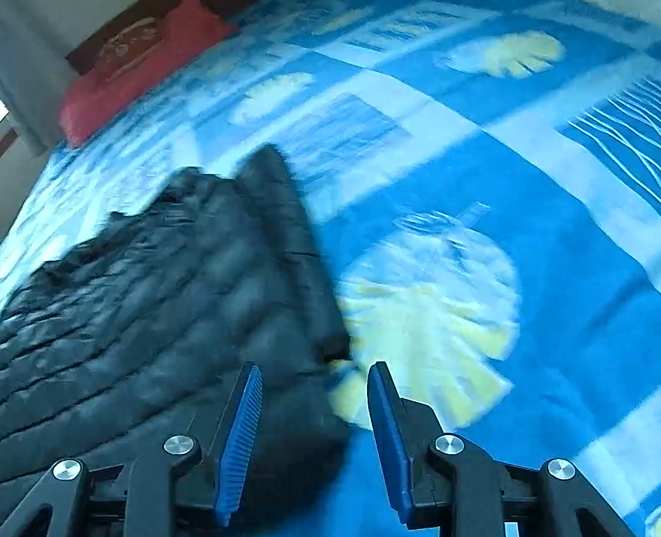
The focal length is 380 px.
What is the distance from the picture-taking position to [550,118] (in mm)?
233

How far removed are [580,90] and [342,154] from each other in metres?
0.217

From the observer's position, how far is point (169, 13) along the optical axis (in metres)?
1.272

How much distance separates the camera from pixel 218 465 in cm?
6.8

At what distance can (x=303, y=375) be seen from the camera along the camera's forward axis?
0.532 ft

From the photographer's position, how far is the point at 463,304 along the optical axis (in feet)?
0.579

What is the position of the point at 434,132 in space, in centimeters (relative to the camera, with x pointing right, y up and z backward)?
(8.1, 10.7, -27.6)

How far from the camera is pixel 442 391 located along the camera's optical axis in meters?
0.154

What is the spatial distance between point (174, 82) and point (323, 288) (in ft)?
3.527

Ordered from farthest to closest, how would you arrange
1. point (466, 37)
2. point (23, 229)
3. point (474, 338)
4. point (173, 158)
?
point (23, 229) > point (173, 158) > point (466, 37) > point (474, 338)

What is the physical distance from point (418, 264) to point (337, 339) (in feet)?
0.199

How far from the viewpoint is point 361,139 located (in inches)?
12.16

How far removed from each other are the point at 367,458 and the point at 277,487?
0.040 m

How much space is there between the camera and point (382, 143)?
292 millimetres

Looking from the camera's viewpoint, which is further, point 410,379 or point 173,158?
point 173,158

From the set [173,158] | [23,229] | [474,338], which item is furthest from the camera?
[23,229]

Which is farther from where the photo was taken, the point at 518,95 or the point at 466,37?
the point at 466,37

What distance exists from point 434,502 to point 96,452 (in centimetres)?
18.1

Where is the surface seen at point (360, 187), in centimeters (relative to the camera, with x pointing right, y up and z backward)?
(2.2, 5.8, -26.7)

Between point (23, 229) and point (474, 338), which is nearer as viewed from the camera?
point (474, 338)

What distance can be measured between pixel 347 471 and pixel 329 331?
6.9 cm

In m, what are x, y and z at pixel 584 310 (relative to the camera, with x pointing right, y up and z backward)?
(0.117, -0.018, -0.146)

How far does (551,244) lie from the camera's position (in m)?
0.174
